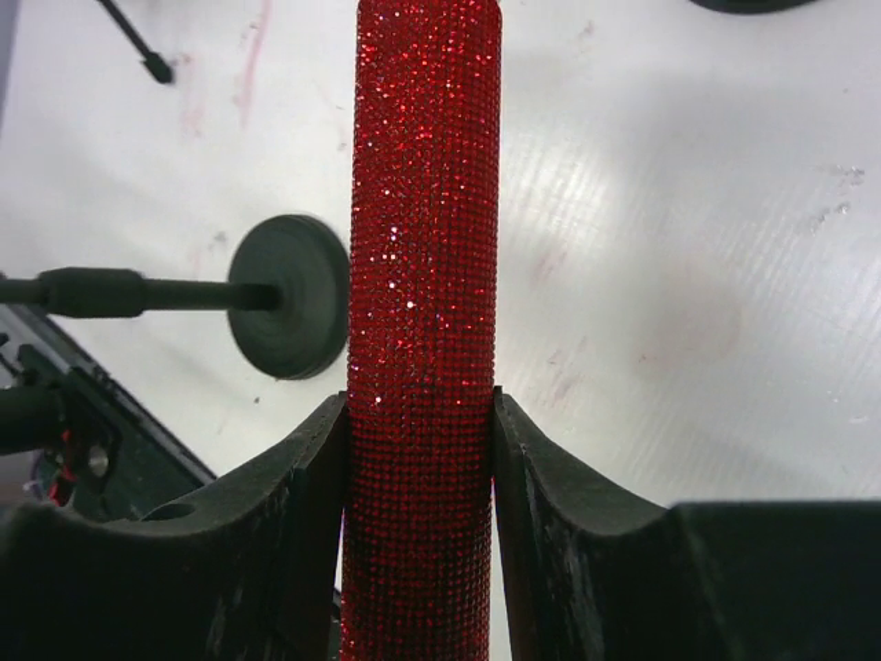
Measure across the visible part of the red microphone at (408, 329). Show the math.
Real size ≈ 3.5 cm
Endpoints: (349, 328), (493, 332)
Size in pixels = √((493 − 349)² + (332 − 328)²) = 144 px
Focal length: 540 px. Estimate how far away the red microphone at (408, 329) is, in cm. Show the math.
Distance from the camera = focal length × real size / size in pixels = 540 × 3.5 / 144 = 13.1 cm
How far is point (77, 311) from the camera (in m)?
0.24
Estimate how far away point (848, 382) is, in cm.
21.0
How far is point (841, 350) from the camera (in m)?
0.21
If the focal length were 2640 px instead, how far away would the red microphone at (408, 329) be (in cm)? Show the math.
Distance from the camera = focal length × real size / size in pixels = 2640 × 3.5 / 144 = 64.2 cm
